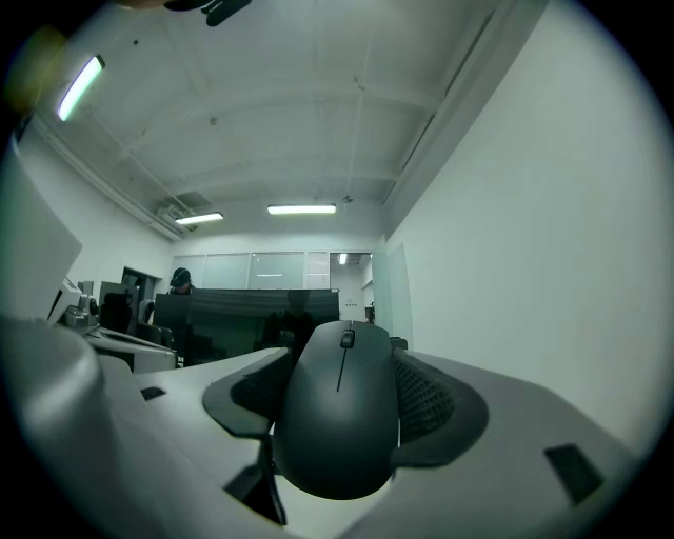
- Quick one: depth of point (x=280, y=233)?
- 144.9 inches
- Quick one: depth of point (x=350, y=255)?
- 152.5 inches
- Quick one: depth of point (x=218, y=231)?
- 140.6 inches
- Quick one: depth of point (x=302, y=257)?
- 141.1 inches
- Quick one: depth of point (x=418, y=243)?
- 84.3 inches
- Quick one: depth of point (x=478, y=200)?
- 43.1 inches
